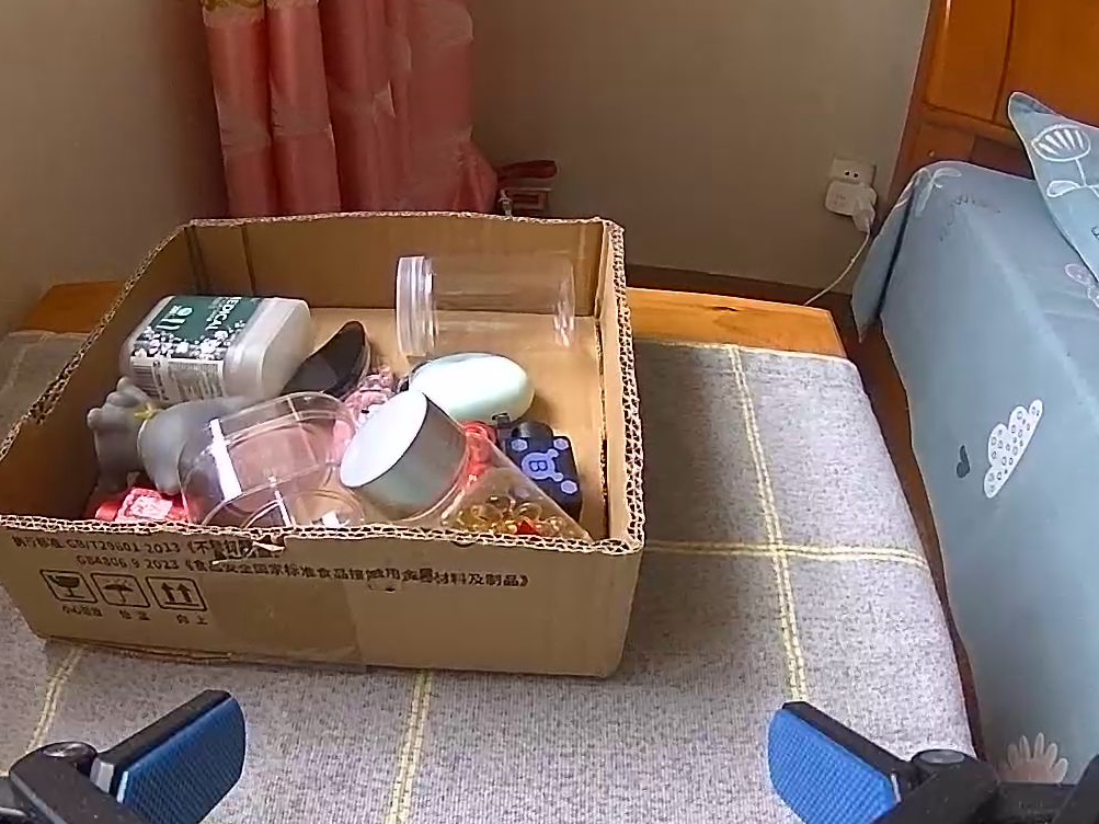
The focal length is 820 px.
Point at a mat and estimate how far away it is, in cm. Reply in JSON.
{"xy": [734, 641], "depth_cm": 32.3}
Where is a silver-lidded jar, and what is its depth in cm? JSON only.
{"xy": [405, 457], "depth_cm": 24.5}
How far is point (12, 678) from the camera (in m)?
0.297
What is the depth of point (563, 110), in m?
1.275
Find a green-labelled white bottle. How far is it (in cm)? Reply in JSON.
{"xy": [214, 345], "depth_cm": 36.1}
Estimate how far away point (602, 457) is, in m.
0.368
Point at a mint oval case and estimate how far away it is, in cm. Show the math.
Location: (474, 386)
Edge pixels: (409, 387), (534, 387)
Size in pixels = 534 - 409 = 125 px
Physical size ≈ 5.8 cm
Depth = focal length * physical size / size in pixels = 820 * 5.8 / 125 = 38.0 cm
